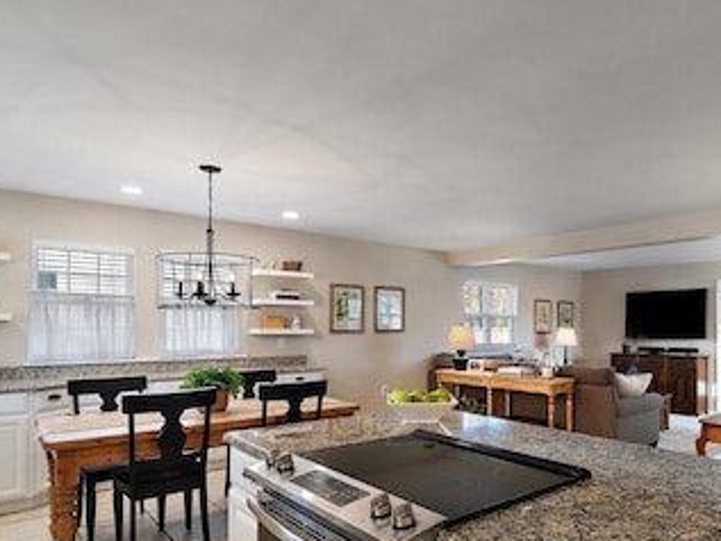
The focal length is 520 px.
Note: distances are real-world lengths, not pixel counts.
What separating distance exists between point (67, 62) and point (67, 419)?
2.14 m

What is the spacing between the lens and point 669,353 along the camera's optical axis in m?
7.48

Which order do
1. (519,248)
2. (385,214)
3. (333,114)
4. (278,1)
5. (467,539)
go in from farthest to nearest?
(519,248) → (385,214) → (333,114) → (278,1) → (467,539)

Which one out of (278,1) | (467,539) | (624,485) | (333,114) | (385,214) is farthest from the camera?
(385,214)

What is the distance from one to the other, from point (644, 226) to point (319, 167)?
336 centimetres

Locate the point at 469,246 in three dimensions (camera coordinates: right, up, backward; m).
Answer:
(1.58, 0.31, -7.14)

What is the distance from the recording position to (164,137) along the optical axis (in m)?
3.50

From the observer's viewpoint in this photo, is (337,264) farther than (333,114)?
Yes

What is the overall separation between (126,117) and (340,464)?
240 centimetres

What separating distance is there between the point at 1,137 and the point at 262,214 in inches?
88.6

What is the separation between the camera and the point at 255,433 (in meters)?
2.24

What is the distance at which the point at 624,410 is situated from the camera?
479 centimetres

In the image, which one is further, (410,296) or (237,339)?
(410,296)

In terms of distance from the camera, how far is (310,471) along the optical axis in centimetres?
151

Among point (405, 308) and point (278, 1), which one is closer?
point (278, 1)

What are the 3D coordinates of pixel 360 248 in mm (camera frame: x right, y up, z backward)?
(96, 235, -6923)

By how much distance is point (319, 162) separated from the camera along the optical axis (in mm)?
3781

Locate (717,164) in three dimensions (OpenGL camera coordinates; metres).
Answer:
(2.40, 0.72, -3.15)

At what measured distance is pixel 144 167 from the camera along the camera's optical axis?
4.15 metres

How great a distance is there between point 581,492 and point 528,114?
6.78 feet

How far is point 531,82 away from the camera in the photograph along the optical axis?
237 centimetres

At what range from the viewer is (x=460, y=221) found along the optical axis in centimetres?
550

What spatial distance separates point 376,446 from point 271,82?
5.67ft
